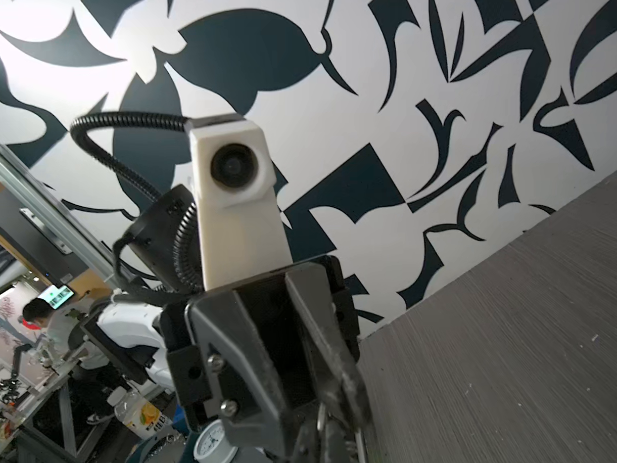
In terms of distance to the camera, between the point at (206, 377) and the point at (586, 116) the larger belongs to the point at (586, 116).
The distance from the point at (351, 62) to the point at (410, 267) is 16 inches.
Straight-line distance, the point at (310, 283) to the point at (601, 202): 25 inches.
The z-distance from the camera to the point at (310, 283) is 6 inches.
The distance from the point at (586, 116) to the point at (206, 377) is 30 inches.
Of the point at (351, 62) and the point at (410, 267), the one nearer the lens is the point at (351, 62).
